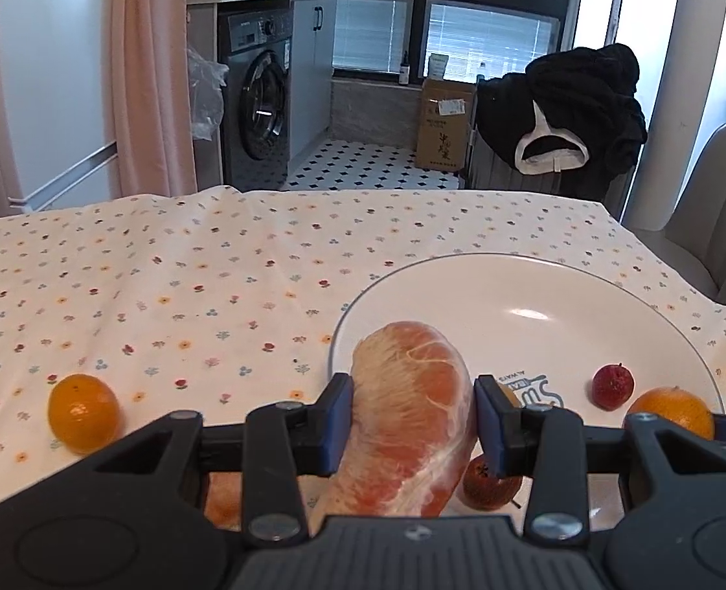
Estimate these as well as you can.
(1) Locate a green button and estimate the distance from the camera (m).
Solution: I can't see the green button here.
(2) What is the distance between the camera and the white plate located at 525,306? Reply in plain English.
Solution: The range from the camera to the white plate located at 525,306 is 0.290 m.
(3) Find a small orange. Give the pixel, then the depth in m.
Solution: 83,412, 0.196 m
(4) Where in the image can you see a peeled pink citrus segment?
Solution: 408,390
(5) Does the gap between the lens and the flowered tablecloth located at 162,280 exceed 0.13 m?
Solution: Yes.
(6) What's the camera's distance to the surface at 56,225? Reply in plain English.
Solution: The surface at 56,225 lies at roughly 0.384 m from the camera.
